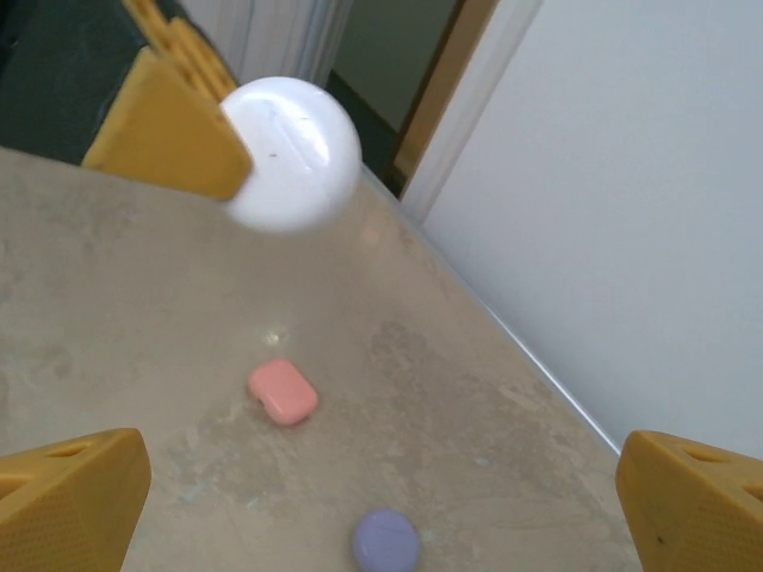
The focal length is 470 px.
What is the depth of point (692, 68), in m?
0.478
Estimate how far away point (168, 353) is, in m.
0.406
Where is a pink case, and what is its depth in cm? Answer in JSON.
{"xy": [287, 396], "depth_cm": 39.6}
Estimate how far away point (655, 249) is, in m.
0.534
